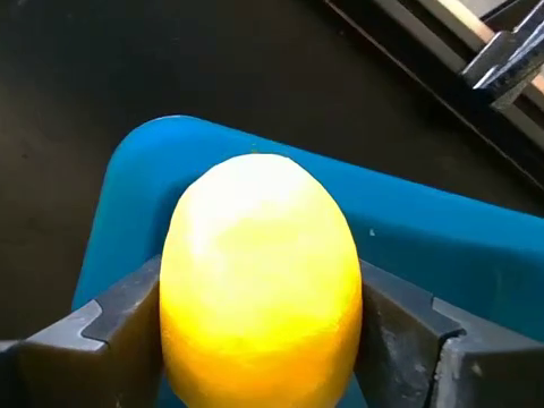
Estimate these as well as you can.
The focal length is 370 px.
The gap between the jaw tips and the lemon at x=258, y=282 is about 3 cm.
